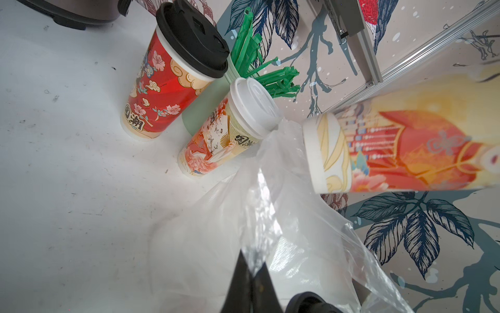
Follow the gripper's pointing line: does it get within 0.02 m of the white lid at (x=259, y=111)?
no
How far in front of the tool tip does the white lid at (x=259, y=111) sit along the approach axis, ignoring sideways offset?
149 mm
